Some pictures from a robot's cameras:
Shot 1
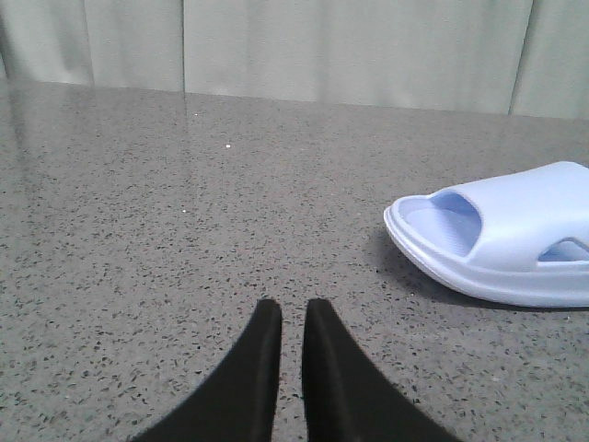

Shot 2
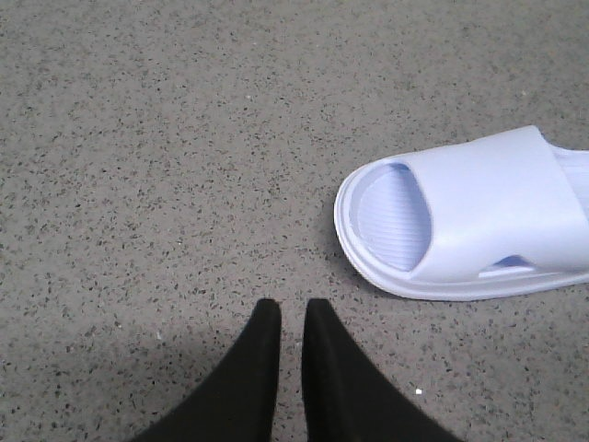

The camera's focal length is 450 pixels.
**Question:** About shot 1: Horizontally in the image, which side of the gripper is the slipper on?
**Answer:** right

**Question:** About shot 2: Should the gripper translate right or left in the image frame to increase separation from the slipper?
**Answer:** left

